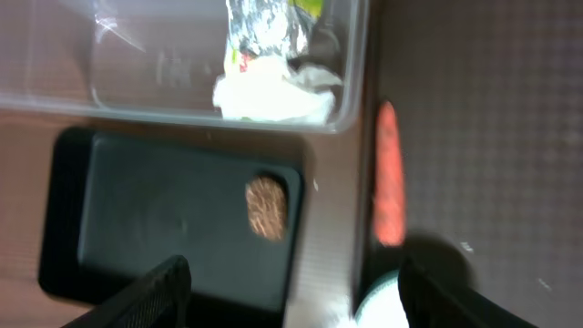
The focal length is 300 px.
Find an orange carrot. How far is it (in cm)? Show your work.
Pixel: (389, 192)
Opposite edges: (389, 102), (389, 245)
Apparent span = 245 - 102 = 143 px
Physical span ≈ 13.6 cm
Depth = focal length × physical span / apparent span = 300 × 13.6 / 143 = 28.5 cm
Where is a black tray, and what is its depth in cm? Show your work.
Pixel: (147, 196)
Opposite edges: (48, 209), (292, 249)
Apparent span = √((292 - 48)² + (249 - 209)²) = 247 px
Physical span ≈ 26.2 cm
Depth = focal length × physical span / apparent span = 300 × 26.2 / 247 = 31.8 cm
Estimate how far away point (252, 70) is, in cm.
26.9
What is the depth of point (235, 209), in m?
0.320
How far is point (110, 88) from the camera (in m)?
0.340
